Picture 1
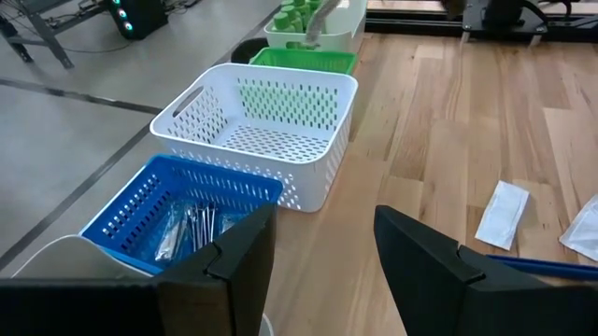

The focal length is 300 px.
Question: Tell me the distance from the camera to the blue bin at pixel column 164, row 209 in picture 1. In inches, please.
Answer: 13.0

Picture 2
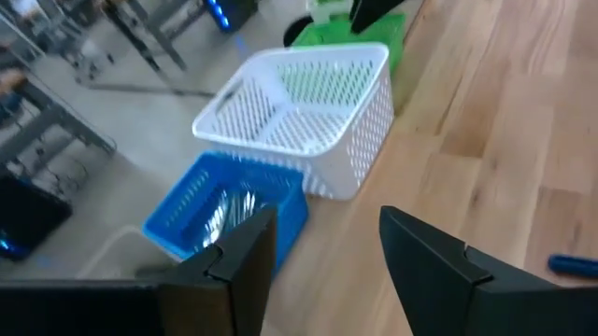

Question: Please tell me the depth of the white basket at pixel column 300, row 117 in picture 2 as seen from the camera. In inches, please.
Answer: 16.4

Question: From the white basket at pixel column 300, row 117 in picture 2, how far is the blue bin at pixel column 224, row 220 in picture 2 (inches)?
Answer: 6.7

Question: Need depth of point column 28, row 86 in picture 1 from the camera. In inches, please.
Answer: 101.7

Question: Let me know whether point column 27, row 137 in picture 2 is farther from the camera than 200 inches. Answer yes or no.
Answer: No.

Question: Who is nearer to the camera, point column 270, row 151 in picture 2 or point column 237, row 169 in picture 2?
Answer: point column 270, row 151 in picture 2

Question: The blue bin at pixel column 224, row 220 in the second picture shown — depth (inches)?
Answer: 13.5

